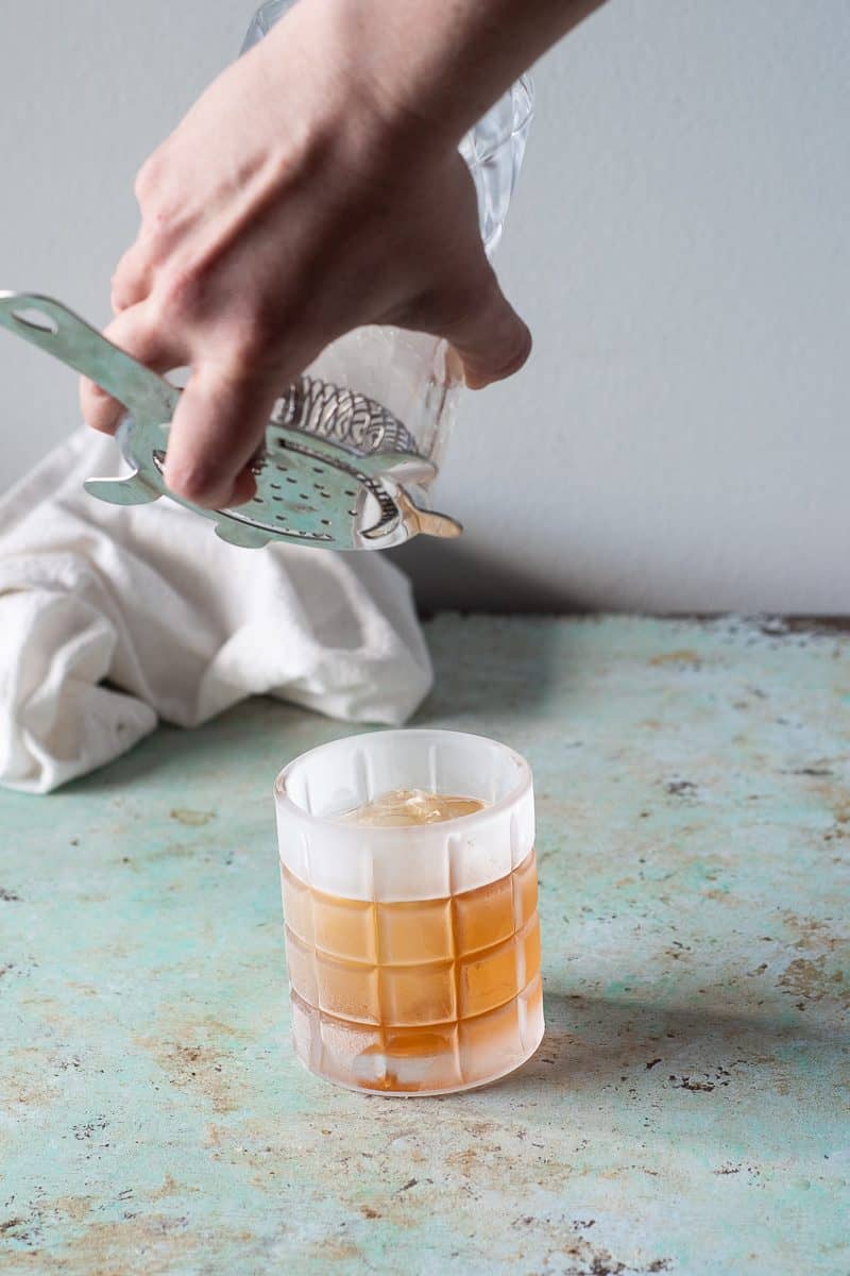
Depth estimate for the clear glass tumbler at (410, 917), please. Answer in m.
Looks like 0.656 m.

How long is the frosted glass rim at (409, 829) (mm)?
Around 82 mm long.

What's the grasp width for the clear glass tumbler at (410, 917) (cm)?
Best guess: 8.0 cm.

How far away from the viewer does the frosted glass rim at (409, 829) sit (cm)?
64.9 cm from the camera.

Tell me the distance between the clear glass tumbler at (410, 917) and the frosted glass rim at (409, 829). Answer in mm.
Straight line: 28 mm.

